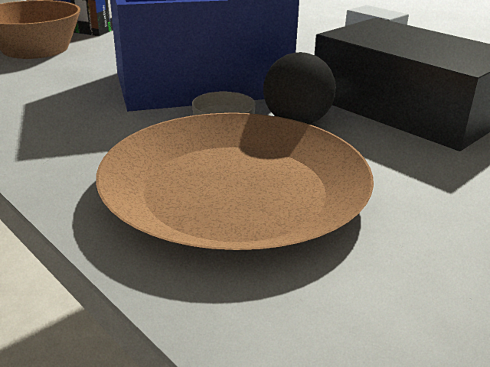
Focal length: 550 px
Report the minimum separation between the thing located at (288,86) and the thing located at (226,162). 0.3 inches
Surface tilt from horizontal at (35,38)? 65 degrees
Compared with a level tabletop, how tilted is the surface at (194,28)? 90 degrees
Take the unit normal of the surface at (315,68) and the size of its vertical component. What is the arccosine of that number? 37 degrees
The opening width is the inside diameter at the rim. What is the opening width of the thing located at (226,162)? 7.7 inches
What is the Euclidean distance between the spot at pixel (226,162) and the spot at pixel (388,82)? 6.9 inches
